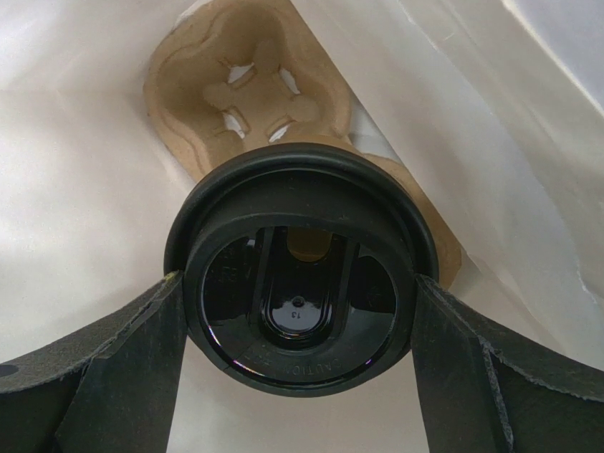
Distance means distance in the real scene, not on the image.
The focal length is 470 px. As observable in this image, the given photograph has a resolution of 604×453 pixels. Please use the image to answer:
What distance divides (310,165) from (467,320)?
0.196ft

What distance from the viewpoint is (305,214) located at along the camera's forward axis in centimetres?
11.9

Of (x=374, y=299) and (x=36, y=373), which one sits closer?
(x=36, y=373)

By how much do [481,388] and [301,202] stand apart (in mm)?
62

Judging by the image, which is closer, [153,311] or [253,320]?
[153,311]

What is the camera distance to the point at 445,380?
0.369 feet

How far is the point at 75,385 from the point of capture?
0.241 feet

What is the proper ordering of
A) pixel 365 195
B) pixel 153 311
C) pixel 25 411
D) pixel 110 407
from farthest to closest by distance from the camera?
pixel 365 195
pixel 153 311
pixel 110 407
pixel 25 411

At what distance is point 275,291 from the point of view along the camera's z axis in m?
0.14

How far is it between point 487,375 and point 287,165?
0.251ft

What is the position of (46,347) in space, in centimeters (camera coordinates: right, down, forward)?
(-5.0, 2.4, 9.0)

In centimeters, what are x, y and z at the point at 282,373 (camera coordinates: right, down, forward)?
(-0.6, 4.5, 14.1)

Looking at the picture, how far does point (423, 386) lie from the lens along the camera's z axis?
132 mm

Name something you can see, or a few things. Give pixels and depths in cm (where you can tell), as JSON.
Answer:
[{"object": "brown pulp carrier", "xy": [243, 87]}, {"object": "takeout coffee", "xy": [299, 291], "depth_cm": 13.9}]

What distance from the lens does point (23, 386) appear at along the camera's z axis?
0.207 feet

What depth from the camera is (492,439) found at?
84 millimetres

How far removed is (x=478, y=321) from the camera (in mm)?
104
